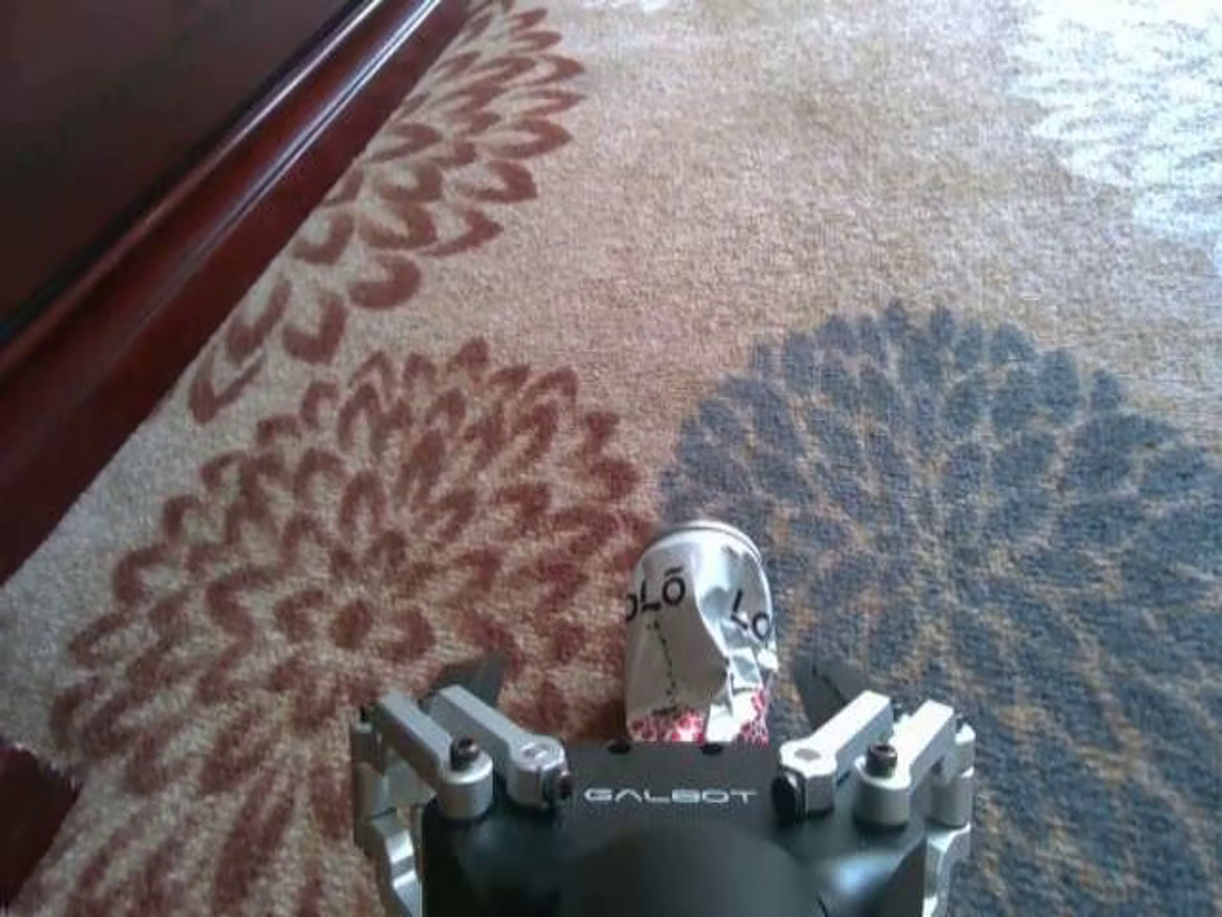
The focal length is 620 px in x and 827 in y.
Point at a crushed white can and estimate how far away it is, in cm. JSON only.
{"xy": [697, 640], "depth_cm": 20.7}
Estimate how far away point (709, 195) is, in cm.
43.8
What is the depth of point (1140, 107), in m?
0.41
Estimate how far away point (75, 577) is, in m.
0.33
